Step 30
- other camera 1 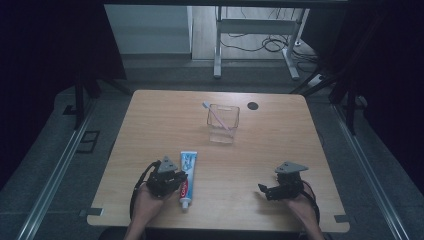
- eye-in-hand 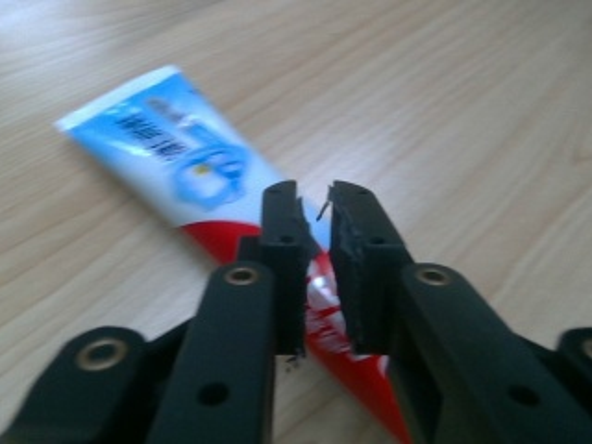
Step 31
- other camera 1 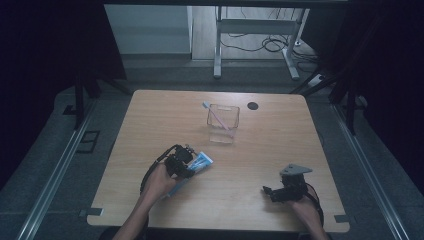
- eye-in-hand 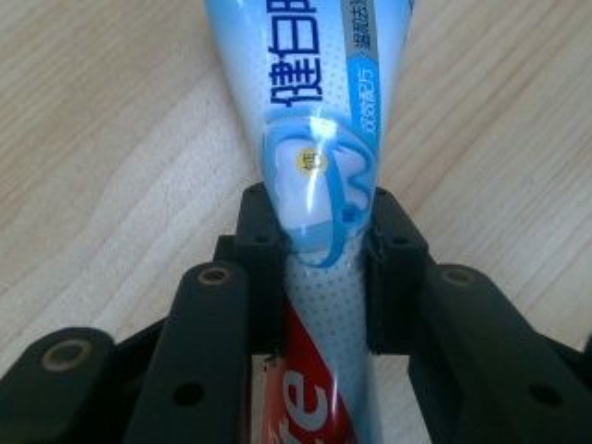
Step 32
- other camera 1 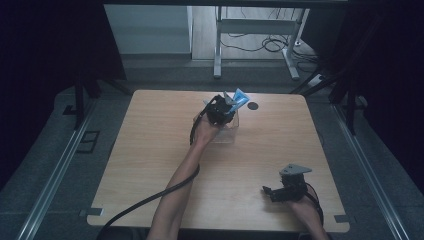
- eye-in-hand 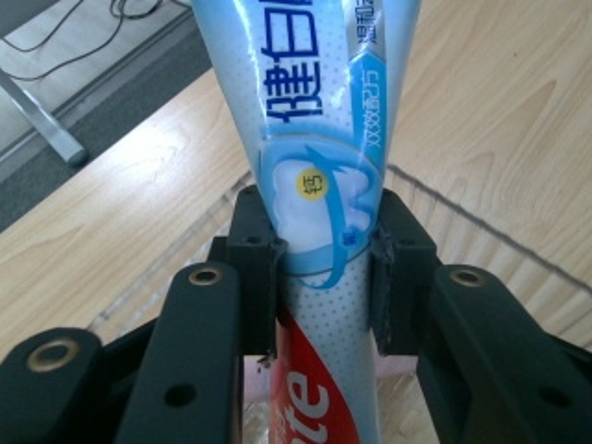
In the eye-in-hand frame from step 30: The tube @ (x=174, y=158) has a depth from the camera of 15.0 centimeters.
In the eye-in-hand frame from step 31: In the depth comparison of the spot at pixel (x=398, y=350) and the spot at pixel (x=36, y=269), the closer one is the spot at pixel (x=398, y=350).
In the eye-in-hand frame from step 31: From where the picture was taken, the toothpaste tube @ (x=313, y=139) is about 8.5 centimeters away.
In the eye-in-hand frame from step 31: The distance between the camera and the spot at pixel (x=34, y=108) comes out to 11.7 centimeters.
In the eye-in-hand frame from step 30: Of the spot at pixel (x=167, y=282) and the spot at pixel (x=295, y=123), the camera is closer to the spot at pixel (x=167, y=282).
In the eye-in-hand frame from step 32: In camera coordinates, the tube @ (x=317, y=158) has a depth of 8.2 centimeters.
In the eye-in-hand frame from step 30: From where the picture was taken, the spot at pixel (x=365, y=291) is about 8.4 centimeters away.
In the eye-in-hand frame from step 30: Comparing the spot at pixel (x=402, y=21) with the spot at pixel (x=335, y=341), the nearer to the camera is the spot at pixel (x=335, y=341).
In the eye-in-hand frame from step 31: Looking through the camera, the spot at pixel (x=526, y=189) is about 12.9 centimeters away.
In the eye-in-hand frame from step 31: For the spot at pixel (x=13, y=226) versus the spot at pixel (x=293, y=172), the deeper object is the spot at pixel (x=13, y=226).
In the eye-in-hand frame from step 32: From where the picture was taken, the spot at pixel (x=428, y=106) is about 26.3 centimeters away.
